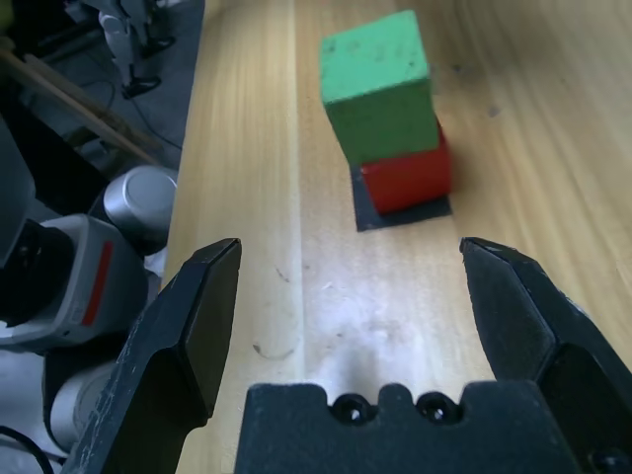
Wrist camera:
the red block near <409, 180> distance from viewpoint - 0.186 meters
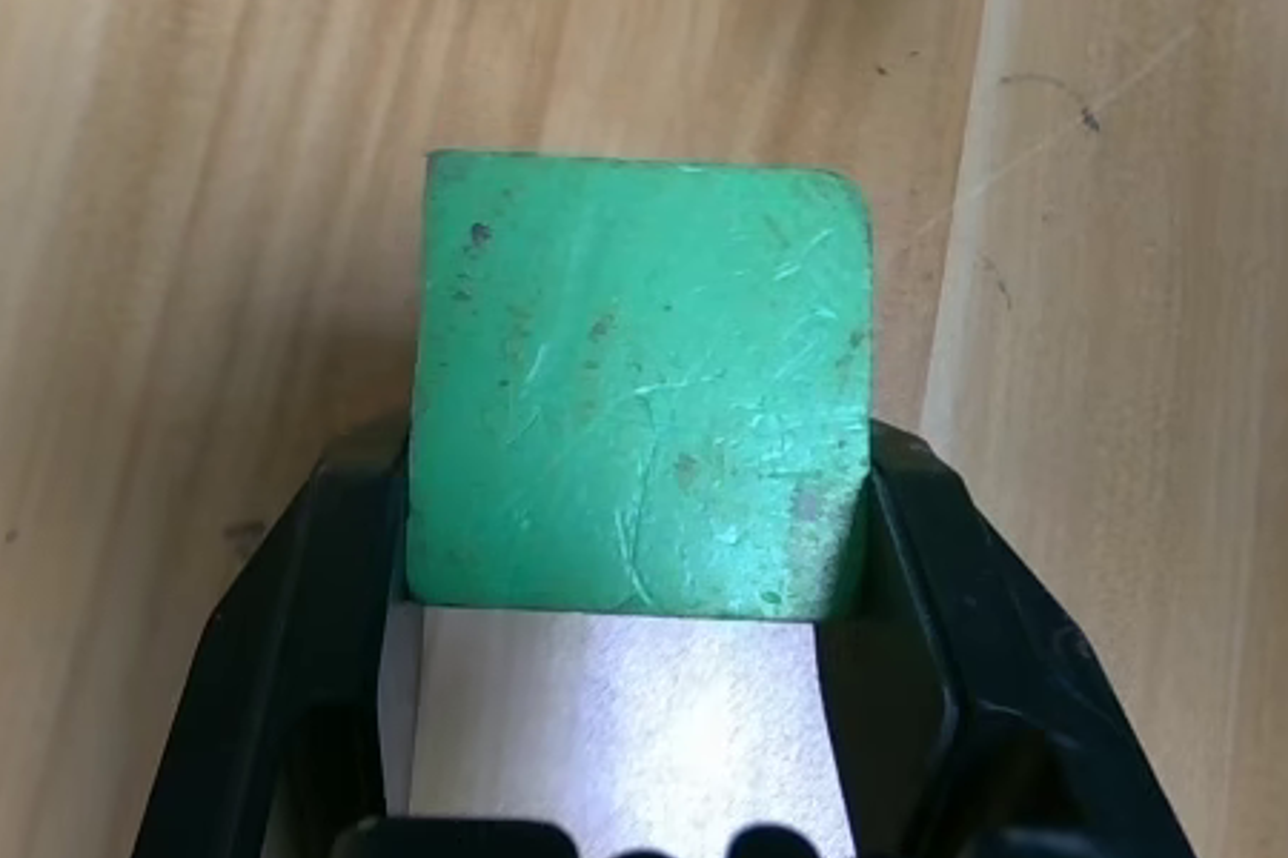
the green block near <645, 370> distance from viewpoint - 0.097 meters
